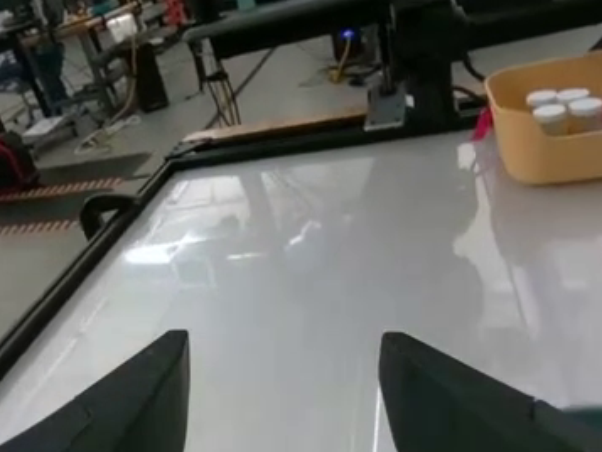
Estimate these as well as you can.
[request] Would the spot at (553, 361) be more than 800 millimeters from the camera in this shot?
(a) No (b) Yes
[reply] (a)
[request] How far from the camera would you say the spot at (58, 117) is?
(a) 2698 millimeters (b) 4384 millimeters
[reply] (b)
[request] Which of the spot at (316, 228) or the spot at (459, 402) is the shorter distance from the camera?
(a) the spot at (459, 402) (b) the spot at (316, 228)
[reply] (a)
